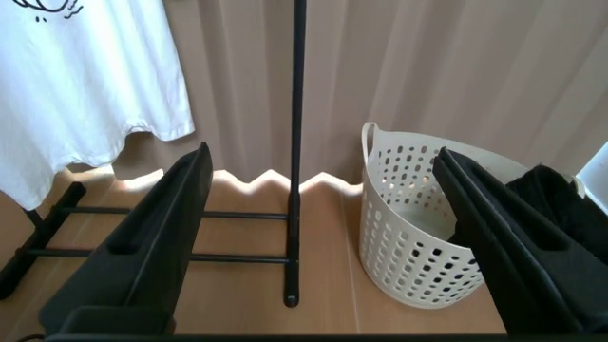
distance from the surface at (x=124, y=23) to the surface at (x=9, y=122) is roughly 11.2 inches
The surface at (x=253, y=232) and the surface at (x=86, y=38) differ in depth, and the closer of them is the surface at (x=86, y=38).
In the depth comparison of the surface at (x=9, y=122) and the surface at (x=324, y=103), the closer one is the surface at (x=9, y=122).
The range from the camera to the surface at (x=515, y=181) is 24.5 inches.
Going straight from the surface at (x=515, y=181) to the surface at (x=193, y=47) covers 32.9 inches.
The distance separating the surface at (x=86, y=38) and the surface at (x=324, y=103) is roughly 23.4 inches.
